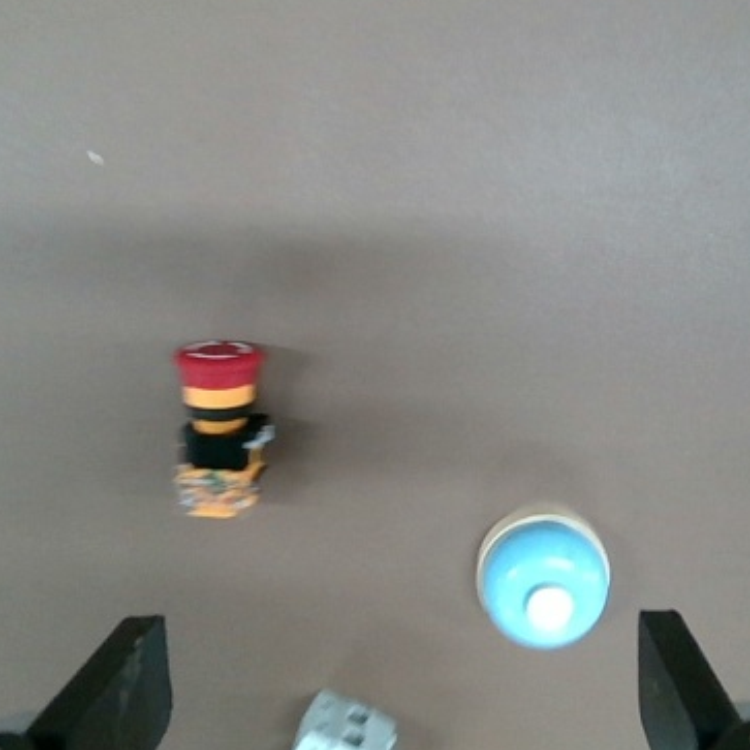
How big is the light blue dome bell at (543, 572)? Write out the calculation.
Actual size ≈ 6.4 cm
Endpoints: (543, 507), (543, 647)
Size in pixels = 647 − 507 = 140 px
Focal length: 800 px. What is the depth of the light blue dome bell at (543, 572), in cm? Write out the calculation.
Distance = focal length × actual size / size in pixels = 800 × 6.4 / 140 = 36.6 cm
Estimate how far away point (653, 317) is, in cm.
37.6
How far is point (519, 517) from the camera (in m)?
0.391
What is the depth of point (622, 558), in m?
0.396
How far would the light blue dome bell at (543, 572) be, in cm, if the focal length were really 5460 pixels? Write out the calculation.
Distance = focal length × actual size / size in pixels = 5460 × 6.4 / 140 = 249.6 cm
